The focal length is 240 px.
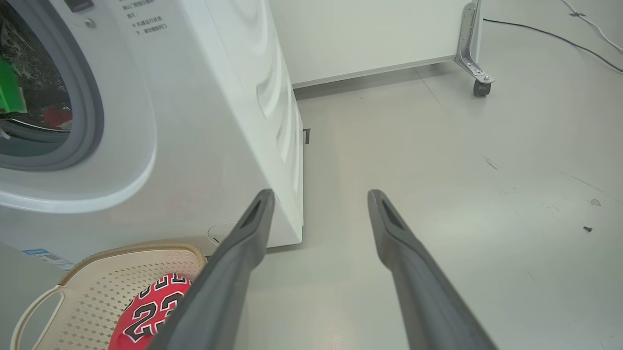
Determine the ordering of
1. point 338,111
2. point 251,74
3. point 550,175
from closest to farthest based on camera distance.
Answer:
point 251,74 → point 550,175 → point 338,111

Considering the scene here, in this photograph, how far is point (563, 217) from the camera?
451mm

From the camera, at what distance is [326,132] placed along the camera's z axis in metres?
0.790

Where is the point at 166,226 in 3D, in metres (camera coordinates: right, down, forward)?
(-0.256, 0.064, 0.424)

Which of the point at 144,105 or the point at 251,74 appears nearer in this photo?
the point at 144,105

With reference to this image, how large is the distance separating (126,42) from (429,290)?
298 mm

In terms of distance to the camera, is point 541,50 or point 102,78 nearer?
point 102,78

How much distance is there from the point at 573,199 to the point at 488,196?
0.160 metres

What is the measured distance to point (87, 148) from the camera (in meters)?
0.313

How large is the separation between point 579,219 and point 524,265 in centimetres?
16.4

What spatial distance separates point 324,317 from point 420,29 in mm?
857

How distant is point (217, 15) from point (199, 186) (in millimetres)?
218

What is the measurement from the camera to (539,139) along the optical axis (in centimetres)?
59.4

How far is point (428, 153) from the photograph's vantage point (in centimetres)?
64.1

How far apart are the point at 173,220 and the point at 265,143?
21.4cm

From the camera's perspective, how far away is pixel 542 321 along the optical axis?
0.351 meters

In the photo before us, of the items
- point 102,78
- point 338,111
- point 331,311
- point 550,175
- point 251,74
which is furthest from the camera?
point 338,111

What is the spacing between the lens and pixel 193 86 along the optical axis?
247 mm

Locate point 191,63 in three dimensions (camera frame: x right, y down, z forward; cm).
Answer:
(-11.6, -12.2, 23.1)

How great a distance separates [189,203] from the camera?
15.08 inches

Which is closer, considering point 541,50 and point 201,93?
point 201,93

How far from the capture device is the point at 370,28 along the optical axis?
2.433ft

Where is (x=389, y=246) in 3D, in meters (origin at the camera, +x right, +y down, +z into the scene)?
(0.030, 0.022, 0.094)
